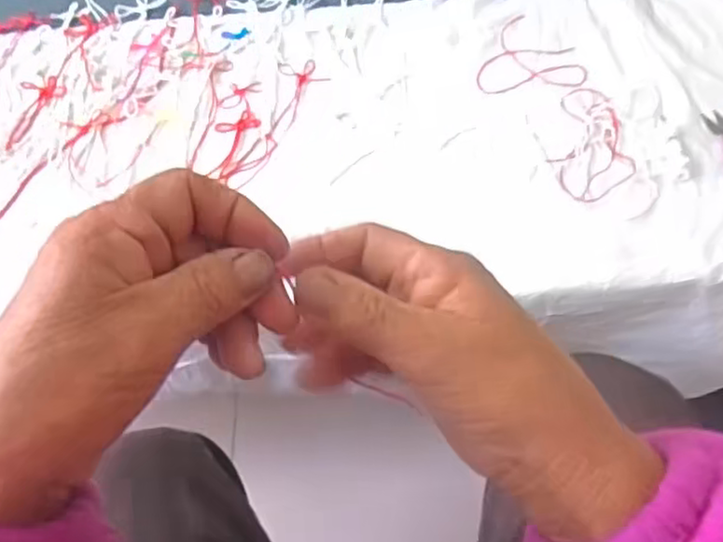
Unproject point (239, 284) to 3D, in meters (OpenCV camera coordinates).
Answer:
(-0.042, 0.004, 0.230)

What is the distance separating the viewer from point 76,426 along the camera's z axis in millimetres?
192

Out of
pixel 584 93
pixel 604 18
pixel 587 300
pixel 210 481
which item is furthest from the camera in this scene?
pixel 604 18

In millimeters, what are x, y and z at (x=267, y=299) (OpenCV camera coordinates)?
(-34, 10, 244)

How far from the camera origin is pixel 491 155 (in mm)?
655

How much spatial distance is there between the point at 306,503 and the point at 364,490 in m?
0.081

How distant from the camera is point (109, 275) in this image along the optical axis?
20.6cm

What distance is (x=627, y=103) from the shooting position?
27.27 inches

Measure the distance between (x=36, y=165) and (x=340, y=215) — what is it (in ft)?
1.048

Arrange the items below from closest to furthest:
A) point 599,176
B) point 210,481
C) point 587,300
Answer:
point 210,481 → point 587,300 → point 599,176

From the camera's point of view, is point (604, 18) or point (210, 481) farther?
point (604, 18)

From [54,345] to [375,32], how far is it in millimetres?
658

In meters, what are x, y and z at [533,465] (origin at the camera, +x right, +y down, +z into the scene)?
(0.059, 0.068, 0.241)

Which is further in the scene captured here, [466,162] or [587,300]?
[466,162]

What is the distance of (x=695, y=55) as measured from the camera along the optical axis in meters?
0.739

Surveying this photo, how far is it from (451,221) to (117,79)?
401 mm

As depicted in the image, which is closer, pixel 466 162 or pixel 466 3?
pixel 466 162

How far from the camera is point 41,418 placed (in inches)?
7.33

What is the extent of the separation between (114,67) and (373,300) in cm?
61.6

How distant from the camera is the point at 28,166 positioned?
0.671 metres

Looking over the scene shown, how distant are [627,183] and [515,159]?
0.101m

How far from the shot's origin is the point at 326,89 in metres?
0.717

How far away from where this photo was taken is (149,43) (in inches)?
30.05
